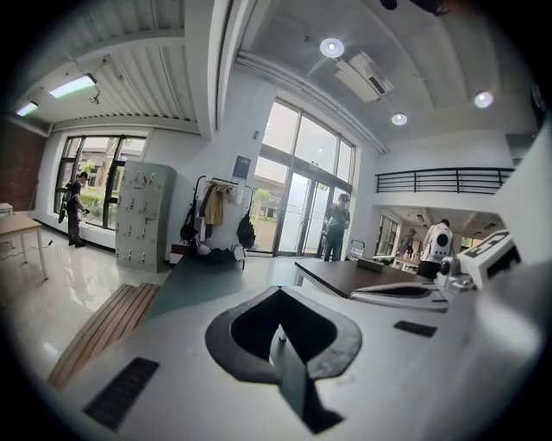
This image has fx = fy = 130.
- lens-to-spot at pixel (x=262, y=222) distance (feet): 11
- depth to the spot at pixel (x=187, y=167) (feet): 7
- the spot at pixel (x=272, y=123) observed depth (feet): 10
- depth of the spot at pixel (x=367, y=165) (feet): 14
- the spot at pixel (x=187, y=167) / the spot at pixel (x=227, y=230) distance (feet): 5
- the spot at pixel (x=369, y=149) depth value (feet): 14
